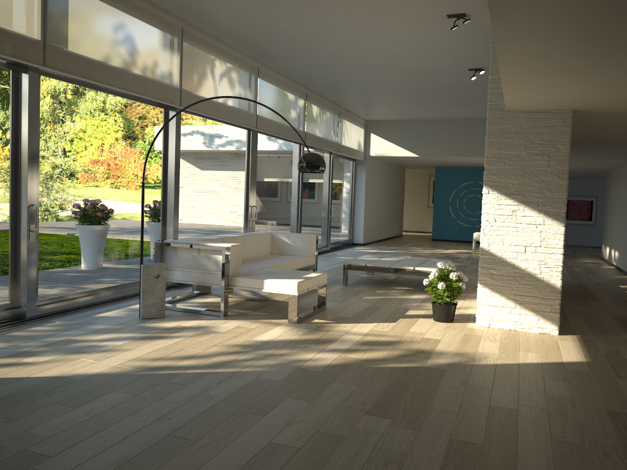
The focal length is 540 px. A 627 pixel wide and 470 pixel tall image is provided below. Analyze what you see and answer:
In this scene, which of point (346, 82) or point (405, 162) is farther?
point (405, 162)

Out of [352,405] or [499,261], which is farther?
[499,261]

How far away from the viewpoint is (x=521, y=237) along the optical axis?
189 inches

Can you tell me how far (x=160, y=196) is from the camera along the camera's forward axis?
20.1 ft

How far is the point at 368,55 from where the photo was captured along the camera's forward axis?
23.8 feet

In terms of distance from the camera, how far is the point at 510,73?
3.45 meters

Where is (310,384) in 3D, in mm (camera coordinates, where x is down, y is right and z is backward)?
(936, -17, -3255)

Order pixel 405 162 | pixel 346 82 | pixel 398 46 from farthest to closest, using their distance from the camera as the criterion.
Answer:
pixel 405 162 → pixel 346 82 → pixel 398 46

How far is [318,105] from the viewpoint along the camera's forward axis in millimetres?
10182

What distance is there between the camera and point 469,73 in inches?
317

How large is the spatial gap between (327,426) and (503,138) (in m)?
3.25

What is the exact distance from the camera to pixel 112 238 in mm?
5462

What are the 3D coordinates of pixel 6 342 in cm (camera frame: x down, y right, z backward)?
(82, -220, -389)

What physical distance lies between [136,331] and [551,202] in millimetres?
3645

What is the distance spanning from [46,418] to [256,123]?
5874mm

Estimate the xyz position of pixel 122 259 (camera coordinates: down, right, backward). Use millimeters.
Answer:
(329, -1973, -5616)

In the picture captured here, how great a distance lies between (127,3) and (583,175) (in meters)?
12.3

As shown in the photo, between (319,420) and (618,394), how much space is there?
6.19 ft

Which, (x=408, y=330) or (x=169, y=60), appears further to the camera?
(x=169, y=60)

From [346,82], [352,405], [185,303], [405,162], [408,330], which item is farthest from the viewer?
[405,162]

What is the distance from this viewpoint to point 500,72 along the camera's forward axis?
135 inches

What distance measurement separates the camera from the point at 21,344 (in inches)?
152

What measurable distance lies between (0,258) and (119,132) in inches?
67.3
